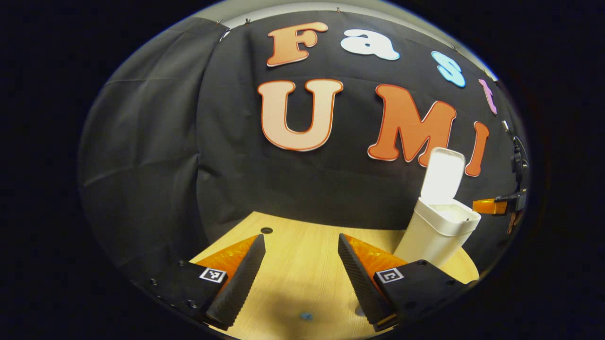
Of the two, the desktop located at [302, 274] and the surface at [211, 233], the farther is the surface at [211, 233].
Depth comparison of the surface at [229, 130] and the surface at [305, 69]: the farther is the surface at [229, 130].
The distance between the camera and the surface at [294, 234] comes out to 22.6 inches.
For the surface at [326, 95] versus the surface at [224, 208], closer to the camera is the surface at [326, 95].
